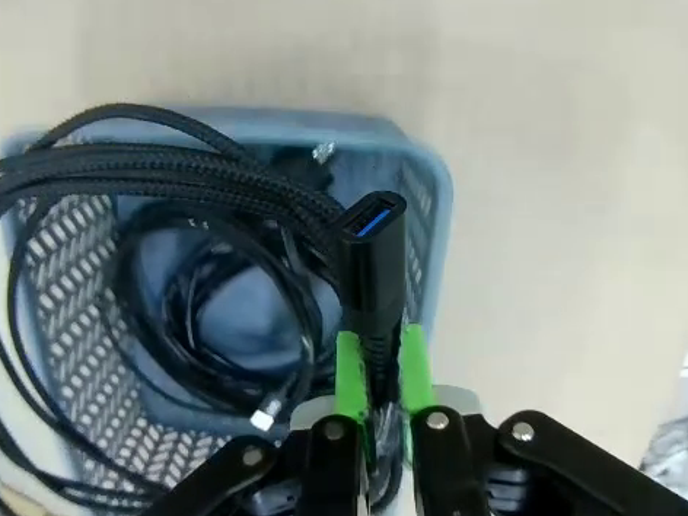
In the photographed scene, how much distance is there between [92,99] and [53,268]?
12.7 cm

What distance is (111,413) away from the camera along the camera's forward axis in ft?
1.231

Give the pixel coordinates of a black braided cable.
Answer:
(107, 165)

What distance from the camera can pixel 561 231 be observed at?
36.0 cm

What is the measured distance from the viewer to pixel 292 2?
0.303 meters

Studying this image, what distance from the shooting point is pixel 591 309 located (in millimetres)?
387

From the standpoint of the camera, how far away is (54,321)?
289 mm

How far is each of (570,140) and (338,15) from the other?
17.5 cm

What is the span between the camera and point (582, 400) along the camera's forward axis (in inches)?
16.72

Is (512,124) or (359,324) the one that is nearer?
(359,324)

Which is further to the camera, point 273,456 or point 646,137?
point 646,137

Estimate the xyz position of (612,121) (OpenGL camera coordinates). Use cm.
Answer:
(18.8, 9.2, -32.6)

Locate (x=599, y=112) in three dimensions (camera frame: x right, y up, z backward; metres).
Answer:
(0.176, 0.097, -0.324)

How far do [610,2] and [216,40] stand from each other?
263mm

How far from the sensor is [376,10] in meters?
0.304

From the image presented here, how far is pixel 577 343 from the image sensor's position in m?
0.400

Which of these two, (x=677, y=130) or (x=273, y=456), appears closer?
(x=273, y=456)

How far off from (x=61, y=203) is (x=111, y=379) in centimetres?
15.5
